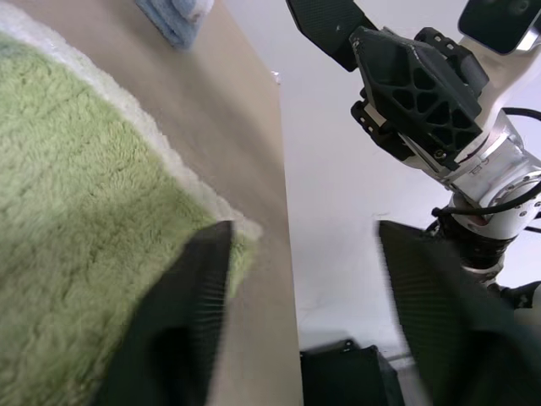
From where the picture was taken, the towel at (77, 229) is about 9.7cm away.
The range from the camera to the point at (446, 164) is 14.9cm.
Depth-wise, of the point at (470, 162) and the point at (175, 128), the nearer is the point at (175, 128).
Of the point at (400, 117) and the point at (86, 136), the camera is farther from the point at (400, 117).
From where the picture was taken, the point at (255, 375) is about 15.3cm away.
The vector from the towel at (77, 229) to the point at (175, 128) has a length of 9.0cm.
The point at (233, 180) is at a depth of 21.2cm.
